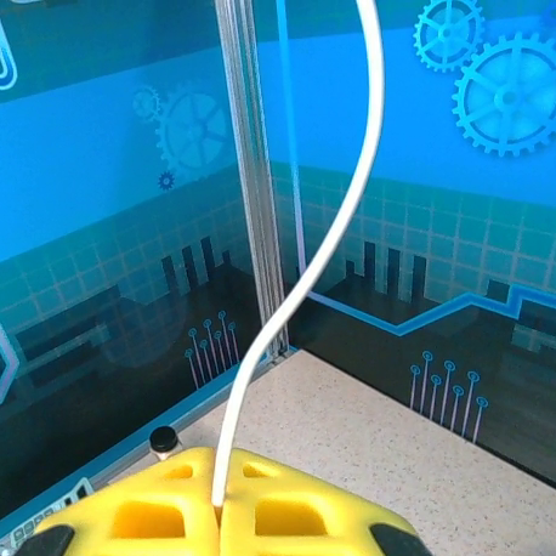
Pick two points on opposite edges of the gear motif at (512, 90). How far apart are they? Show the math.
Physical size ~ 11.7 cm
Edge pixels: (479, 53), (551, 134)
Size in pixels = sqrt((551 - 479)**2 + (134 - 53)**2) = 108 px
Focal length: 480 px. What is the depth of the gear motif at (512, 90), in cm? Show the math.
Depth = focal length * physical size / size in pixels = 480 * 11.7 / 108 = 52.0 cm
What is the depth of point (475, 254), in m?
0.619
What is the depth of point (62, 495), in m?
0.810
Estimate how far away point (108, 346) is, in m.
0.801
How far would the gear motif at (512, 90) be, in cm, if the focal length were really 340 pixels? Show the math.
Depth = focal length * physical size / size in pixels = 340 * 11.7 / 108 = 36.8 cm
